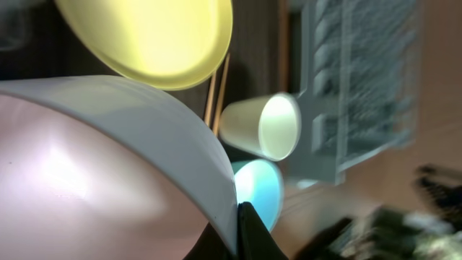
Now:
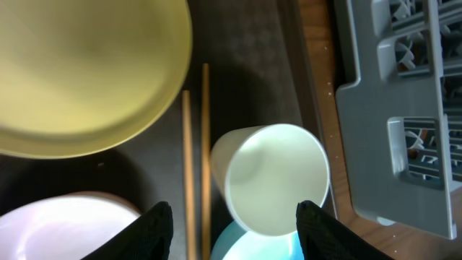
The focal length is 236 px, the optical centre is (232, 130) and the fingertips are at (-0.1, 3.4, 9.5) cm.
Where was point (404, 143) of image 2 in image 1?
[322, 131]
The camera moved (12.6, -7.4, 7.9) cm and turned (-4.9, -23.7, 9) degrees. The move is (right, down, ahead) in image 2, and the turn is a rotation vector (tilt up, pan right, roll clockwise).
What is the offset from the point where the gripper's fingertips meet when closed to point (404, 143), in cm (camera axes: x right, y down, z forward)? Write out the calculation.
Match in image 1: (322, 131)
Lens distortion: small
Corrected for the turn = (322, 131) rotated by (4.9, 23.7, -9) degrees = (462, 80)
Shift in y = 80 - 143 = -63 px
Pixels from centre = 80 - 130 = -50 px
Depth = (focal length * move down - pixels from centre * move ahead) / shift = (236 * (-7.4) - (-50) * 7.9) / (-63) = (-1746.4 - (-395)) / (-63) = -1351.4 / (-63) = 21.5 cm
Right of the camera ≈ 15.9 cm
Down from the camera ≈ 1.2 cm
Offset = (right, down, depth) - fingertips = (15.9, 1.2, 21.5) - (-0.1, 3.4, 9.5) = (16.0, -2.2, 12.0) cm
Between the fingers? no
